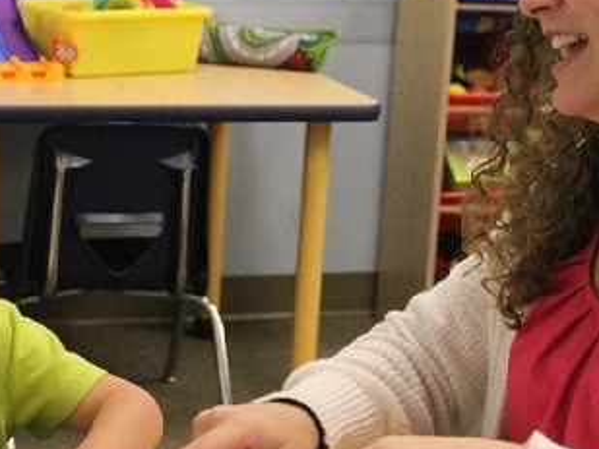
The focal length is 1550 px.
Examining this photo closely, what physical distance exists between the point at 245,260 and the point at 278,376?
545mm

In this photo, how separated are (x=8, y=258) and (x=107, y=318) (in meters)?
0.95

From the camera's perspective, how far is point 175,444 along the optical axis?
11.1ft

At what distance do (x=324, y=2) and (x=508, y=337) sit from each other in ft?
8.98

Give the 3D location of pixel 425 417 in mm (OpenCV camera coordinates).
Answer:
(136, 208, 1678)

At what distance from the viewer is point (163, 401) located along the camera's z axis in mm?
3625

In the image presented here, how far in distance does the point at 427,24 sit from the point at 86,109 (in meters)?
1.29

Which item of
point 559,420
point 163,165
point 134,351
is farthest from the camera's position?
point 134,351

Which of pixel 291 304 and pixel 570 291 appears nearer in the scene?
pixel 570 291

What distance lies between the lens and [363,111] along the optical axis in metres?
3.30

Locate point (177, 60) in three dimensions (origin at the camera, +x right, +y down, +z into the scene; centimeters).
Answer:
(-28, -38, 359)

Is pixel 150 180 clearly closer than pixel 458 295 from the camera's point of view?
No

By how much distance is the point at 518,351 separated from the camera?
1572 mm

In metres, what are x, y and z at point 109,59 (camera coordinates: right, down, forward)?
(-0.43, -0.37, 3.48)

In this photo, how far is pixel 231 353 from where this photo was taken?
4.05 metres

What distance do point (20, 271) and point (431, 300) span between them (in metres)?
1.61

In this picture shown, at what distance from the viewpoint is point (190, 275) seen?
3.24 metres

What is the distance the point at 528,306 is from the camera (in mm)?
1598

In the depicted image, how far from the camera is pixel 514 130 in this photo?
5.62 ft

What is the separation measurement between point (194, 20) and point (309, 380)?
2094 millimetres

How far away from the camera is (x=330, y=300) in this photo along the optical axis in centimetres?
448

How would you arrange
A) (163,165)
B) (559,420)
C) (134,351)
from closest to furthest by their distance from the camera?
(559,420)
(163,165)
(134,351)

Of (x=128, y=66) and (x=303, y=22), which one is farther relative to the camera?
(x=303, y=22)
